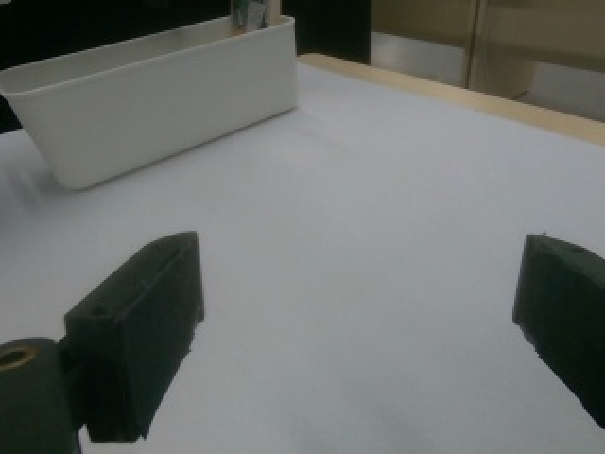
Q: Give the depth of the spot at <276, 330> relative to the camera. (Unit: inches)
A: approximately 9.3 in
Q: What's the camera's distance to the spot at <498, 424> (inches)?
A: approximately 7.1 in
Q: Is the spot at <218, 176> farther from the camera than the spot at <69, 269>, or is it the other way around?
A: the spot at <218, 176>
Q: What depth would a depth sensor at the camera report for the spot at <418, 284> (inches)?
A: approximately 9.8 in
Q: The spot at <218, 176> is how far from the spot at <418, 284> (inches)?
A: approximately 8.3 in
